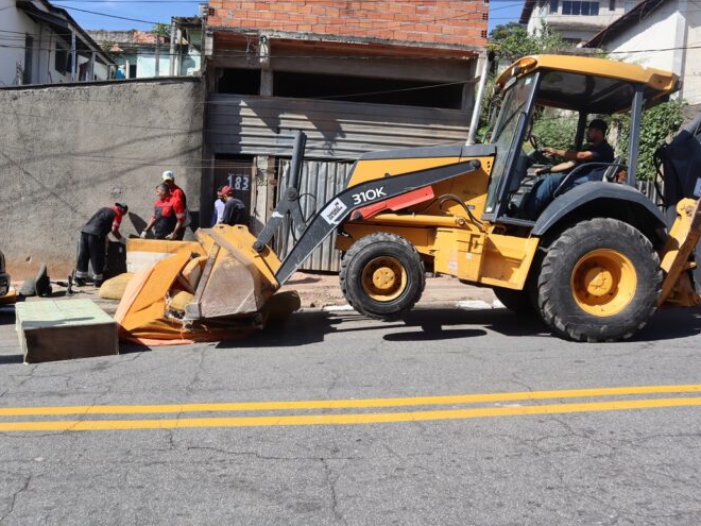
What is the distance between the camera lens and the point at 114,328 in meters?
6.75

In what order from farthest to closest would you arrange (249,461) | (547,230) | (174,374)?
(547,230)
(174,374)
(249,461)

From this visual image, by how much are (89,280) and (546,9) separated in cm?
4645

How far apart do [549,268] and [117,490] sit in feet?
15.4

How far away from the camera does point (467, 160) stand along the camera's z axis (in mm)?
7503

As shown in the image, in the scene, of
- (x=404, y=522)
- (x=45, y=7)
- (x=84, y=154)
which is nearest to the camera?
(x=404, y=522)

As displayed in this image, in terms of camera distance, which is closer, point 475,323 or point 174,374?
point 174,374

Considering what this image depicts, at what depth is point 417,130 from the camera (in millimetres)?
13868

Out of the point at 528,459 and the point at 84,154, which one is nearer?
the point at 528,459

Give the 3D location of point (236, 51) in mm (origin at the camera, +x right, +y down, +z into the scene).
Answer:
(-2276, -4211, 13616)

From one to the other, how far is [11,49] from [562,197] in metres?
19.4

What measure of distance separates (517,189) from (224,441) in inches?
175

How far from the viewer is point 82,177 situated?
13.0 metres

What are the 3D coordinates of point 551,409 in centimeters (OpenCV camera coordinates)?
(139, 101, 479)

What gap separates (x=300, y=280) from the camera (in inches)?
493

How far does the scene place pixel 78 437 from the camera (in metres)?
4.34

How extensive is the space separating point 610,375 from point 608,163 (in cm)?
274

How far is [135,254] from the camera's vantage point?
11.6 m

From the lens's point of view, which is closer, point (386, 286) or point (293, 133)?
point (386, 286)

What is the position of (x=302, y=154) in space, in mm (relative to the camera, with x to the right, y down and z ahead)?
(-534, -1196, 7571)

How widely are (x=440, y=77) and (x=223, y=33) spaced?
174 inches

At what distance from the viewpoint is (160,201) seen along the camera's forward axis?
12.0 metres

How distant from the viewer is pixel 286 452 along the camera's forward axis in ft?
13.4
